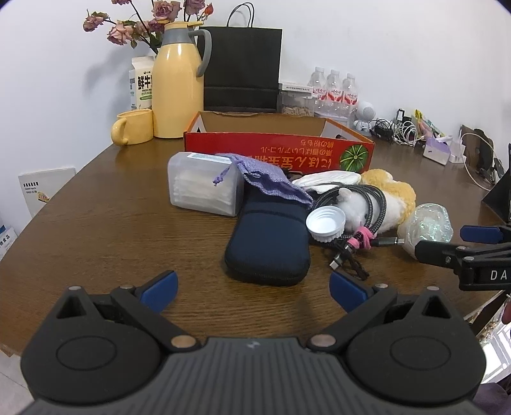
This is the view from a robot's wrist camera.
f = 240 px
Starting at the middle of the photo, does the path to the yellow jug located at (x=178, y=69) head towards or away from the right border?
Away from
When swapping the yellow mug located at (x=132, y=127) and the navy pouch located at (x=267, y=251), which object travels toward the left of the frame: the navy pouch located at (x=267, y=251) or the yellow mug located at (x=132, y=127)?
The navy pouch
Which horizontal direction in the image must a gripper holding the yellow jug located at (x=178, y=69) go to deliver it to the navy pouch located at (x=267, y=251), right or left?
Right
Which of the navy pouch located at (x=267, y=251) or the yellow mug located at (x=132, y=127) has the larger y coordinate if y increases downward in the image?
The navy pouch
